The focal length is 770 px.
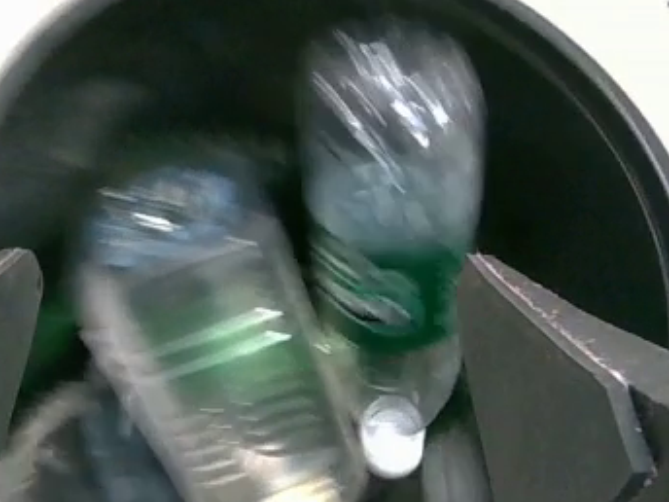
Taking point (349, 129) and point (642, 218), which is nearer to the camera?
point (642, 218)

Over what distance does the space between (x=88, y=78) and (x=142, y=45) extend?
0.087ft

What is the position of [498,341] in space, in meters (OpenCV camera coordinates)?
(0.026, 0.014, 0.126)

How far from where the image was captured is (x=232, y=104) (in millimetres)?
344

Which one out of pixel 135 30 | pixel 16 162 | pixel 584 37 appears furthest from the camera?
pixel 584 37

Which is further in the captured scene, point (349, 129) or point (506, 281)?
point (349, 129)

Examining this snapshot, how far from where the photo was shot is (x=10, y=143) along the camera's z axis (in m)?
0.236

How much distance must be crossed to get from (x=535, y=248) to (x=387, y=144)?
0.083m

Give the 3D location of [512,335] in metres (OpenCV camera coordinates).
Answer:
(0.027, 0.012, 0.119)

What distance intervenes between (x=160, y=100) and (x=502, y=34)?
5.57 inches

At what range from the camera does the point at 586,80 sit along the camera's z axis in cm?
29.4

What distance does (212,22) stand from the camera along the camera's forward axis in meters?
0.295

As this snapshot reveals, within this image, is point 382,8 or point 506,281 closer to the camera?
point 506,281

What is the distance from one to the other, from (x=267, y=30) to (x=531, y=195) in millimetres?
137

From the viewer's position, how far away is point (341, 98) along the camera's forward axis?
1.093ft

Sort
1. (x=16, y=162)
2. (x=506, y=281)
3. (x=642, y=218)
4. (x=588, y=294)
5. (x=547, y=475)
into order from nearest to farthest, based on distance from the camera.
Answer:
(x=547, y=475)
(x=506, y=281)
(x=16, y=162)
(x=642, y=218)
(x=588, y=294)

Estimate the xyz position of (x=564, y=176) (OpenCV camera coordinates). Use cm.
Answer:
(9.5, -3.2, 32.4)

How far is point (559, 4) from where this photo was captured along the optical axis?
0.669 metres

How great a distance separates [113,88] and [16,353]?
16.7 centimetres

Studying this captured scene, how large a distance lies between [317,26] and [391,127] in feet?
0.177

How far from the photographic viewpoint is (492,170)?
35.6 cm

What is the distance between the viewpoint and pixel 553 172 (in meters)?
0.329

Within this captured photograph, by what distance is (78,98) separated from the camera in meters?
0.266
